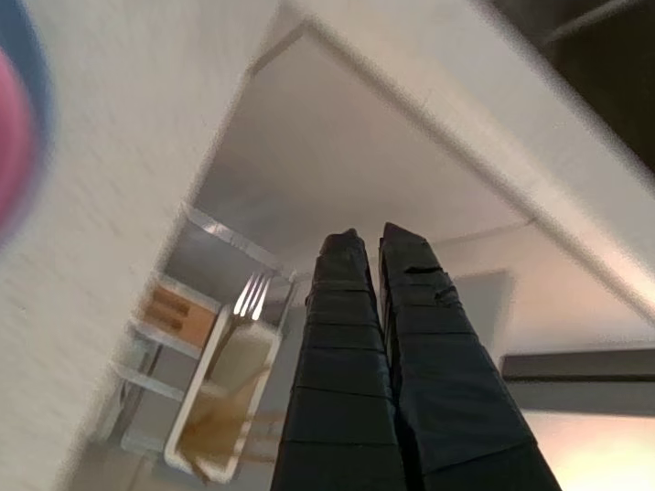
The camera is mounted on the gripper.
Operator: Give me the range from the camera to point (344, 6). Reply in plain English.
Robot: The range from the camera to point (344, 6) is 41.2 centimeters.
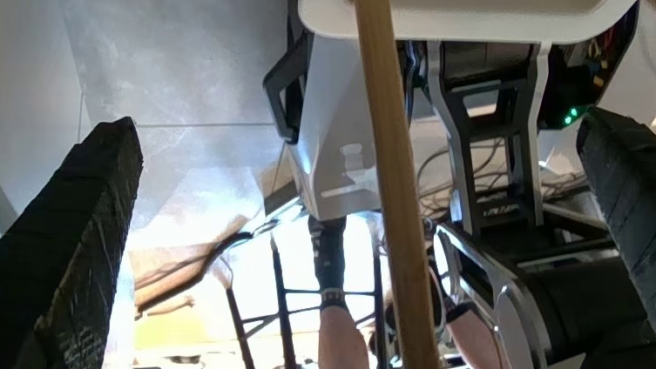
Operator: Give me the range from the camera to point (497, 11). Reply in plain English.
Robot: The range from the camera to point (497, 11) is 12.5 centimeters.
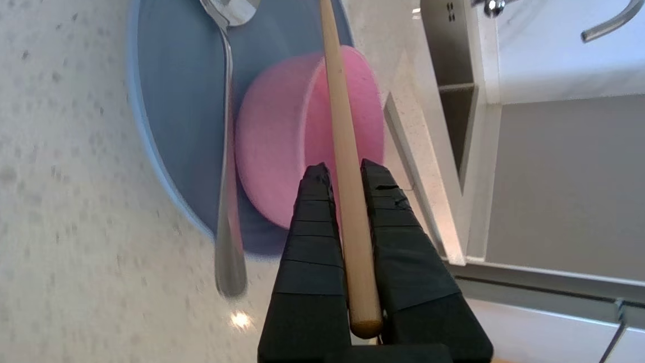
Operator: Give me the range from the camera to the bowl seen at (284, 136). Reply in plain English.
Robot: The range from the camera to the bowl seen at (284, 136) is 17.5 centimeters.
